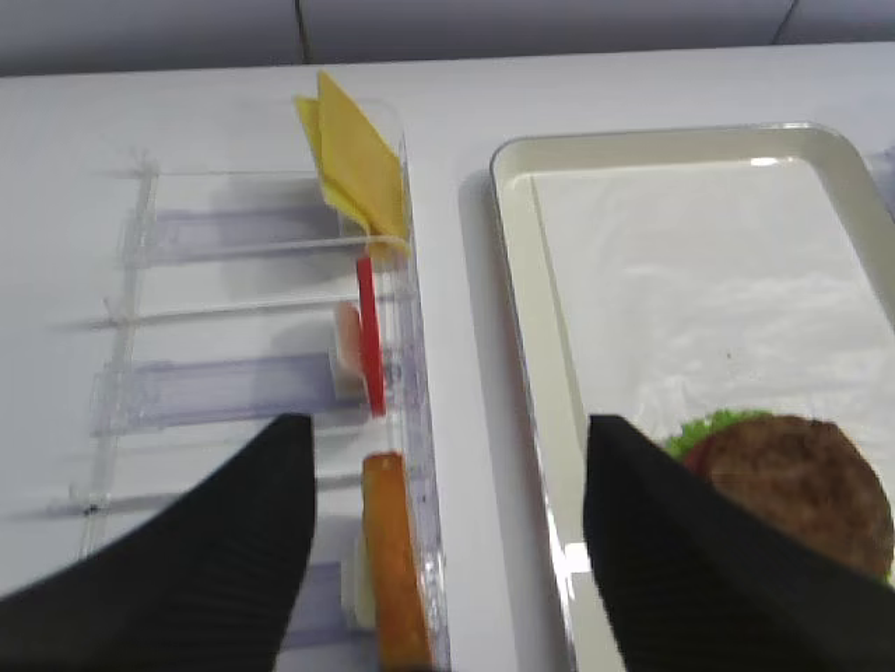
1. How much farther forward along the tool axis is the tray at pixel <697, 272> than the fingertips?
31.4 cm
2. Should you shift left or right to be lined up with the patty?
right
3. Am I supposed to move up or down in my camera frame to point at the patty?
down
